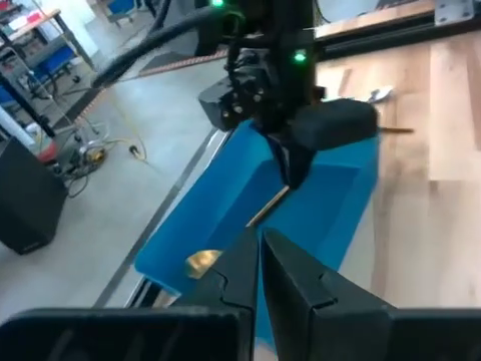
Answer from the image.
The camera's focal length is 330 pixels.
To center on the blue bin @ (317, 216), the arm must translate right.
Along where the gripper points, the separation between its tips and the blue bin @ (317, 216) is 24 cm.
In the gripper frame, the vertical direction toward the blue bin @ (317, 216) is down.
